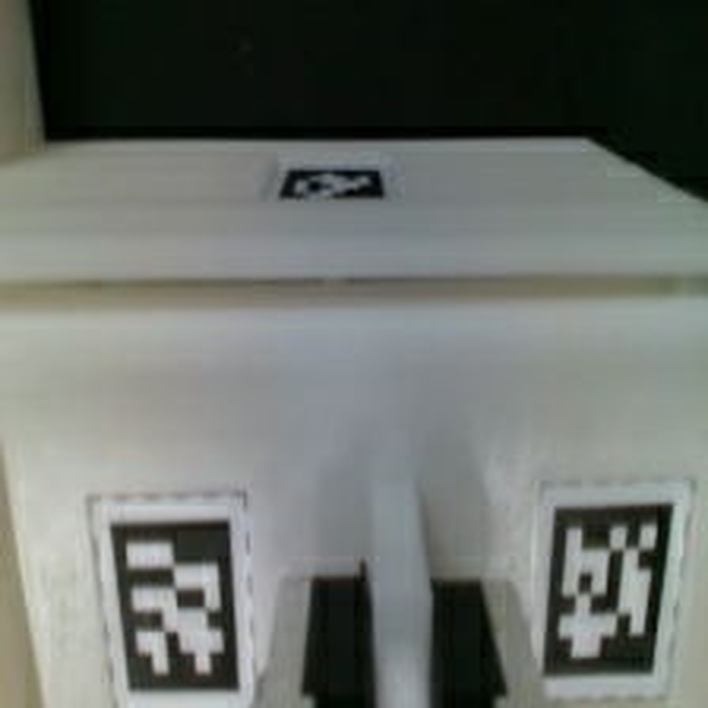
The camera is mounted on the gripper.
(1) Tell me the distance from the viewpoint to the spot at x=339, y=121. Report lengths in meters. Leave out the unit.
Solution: 0.124
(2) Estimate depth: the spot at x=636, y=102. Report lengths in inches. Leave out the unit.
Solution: 4.9
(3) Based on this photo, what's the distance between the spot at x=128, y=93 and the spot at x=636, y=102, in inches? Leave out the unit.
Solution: 4.9
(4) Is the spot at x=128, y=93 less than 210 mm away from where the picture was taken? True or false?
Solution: true
